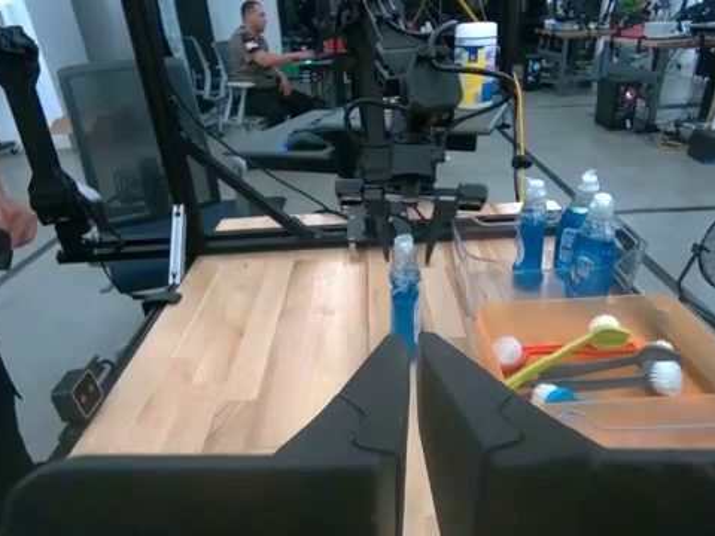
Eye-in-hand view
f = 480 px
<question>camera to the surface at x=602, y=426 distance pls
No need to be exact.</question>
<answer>47 centimeters</answer>
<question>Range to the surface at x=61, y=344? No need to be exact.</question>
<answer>212 centimeters</answer>
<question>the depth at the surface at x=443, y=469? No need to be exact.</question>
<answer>8 centimeters</answer>
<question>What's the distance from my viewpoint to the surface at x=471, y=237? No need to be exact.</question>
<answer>95 centimeters</answer>
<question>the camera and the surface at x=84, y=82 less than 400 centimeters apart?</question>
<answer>Yep</answer>
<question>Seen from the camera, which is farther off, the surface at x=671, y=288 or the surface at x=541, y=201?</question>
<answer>The surface at x=671, y=288</answer>
